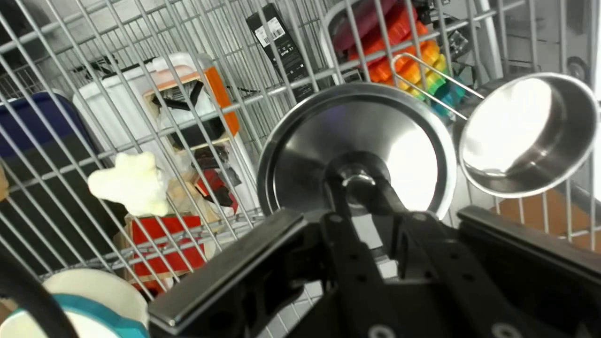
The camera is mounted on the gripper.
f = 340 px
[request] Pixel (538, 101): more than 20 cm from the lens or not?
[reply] Yes
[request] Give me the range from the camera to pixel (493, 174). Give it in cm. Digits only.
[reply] 29.1
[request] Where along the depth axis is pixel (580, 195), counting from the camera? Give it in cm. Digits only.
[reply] 60.5
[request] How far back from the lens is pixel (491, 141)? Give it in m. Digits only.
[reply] 0.278
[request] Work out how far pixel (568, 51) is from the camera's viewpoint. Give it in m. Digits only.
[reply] 0.554
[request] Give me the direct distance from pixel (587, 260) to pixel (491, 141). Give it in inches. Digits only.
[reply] 7.7
